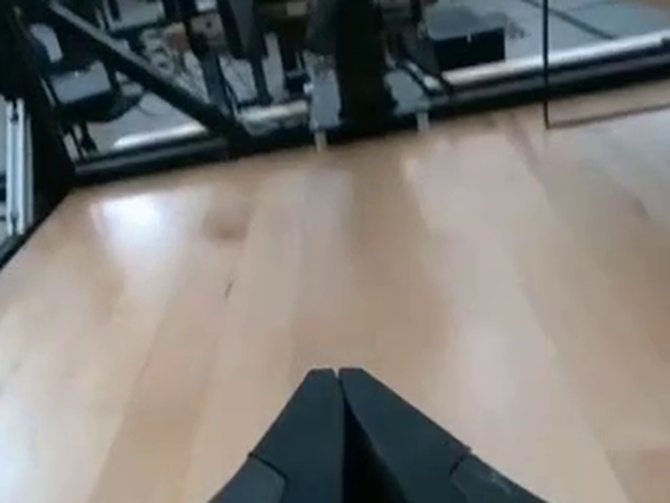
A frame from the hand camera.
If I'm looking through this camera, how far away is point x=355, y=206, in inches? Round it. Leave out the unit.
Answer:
22
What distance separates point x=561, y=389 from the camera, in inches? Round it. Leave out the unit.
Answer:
13
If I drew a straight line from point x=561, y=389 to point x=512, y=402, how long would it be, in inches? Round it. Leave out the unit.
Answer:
1
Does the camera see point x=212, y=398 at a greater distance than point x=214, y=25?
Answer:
no
